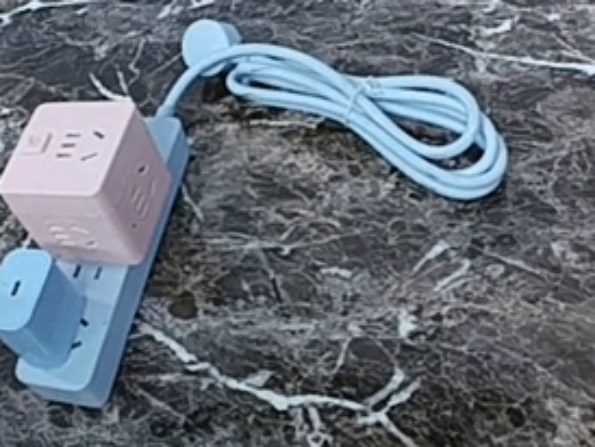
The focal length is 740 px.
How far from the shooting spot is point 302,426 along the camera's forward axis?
0.333 m

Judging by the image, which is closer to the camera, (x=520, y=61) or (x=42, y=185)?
(x=42, y=185)

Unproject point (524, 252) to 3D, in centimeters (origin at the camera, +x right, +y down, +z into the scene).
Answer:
(11.5, 1.5, 36.5)

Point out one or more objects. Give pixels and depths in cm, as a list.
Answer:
- pink cube (79,172): 33.3 cm
- blue power strip (116,317): 36.0 cm

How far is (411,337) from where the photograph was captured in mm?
349

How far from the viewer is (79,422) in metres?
0.354

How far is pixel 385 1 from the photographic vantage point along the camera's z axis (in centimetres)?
50.1

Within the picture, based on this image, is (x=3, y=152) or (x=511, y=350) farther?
(x=3, y=152)

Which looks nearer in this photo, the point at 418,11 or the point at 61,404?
the point at 61,404

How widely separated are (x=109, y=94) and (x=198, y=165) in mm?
105

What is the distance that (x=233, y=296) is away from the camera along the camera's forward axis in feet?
1.251

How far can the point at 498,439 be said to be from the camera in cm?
31.2

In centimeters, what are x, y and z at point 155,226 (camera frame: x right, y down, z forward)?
(-7.4, 0.2, 38.2)

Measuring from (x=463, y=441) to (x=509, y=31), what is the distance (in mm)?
273

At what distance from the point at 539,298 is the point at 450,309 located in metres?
0.044

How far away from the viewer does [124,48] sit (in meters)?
0.523

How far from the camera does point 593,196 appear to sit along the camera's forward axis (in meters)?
0.377

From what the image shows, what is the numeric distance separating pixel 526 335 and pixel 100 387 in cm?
20.5
